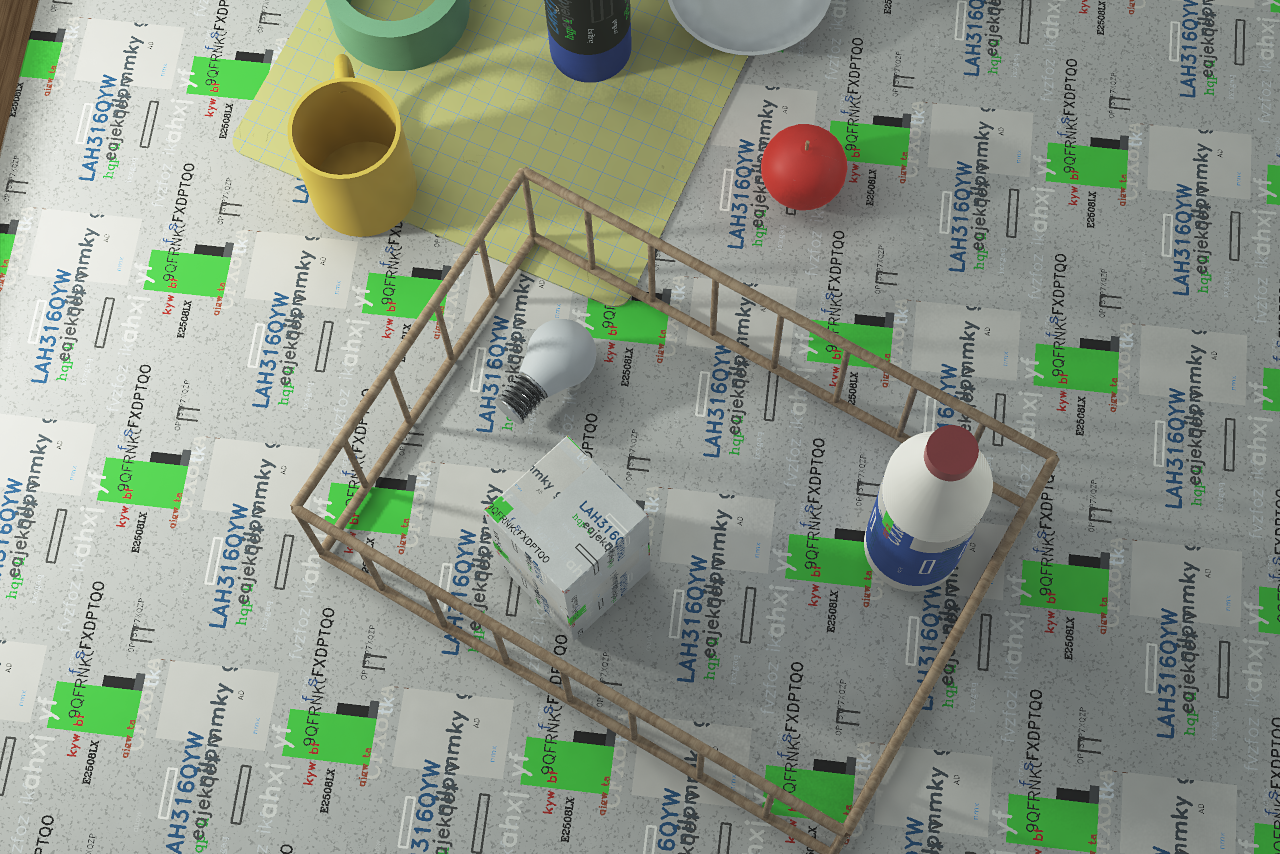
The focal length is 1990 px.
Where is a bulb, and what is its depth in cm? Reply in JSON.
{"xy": [548, 367], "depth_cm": 133.1}
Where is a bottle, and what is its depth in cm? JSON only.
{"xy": [927, 508], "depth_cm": 117.4}
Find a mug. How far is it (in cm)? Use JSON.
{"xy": [350, 143], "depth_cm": 142.8}
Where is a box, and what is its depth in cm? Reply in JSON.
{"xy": [570, 537], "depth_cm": 120.0}
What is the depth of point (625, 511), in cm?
120.5
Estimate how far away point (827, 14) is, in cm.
146.5
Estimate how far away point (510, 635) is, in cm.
119.9
